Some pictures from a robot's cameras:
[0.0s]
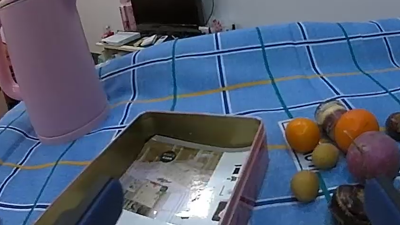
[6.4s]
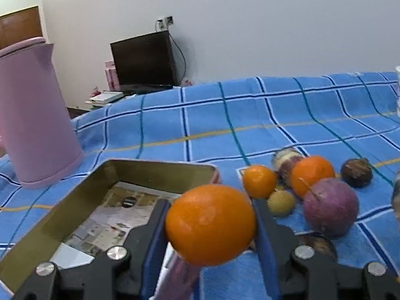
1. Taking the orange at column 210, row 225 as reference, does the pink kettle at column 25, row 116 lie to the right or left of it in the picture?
left
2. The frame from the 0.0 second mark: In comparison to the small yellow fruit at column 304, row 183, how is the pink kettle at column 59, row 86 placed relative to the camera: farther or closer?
farther
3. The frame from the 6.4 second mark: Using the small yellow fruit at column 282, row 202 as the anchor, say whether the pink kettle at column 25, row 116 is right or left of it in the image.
left
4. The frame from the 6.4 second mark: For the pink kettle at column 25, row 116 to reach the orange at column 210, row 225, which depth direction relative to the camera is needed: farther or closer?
closer
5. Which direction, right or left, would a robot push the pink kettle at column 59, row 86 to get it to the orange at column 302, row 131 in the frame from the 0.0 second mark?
right
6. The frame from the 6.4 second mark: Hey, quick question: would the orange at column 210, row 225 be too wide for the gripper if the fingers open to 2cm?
yes
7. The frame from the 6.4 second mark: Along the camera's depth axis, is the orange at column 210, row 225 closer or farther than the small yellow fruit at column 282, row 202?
closer
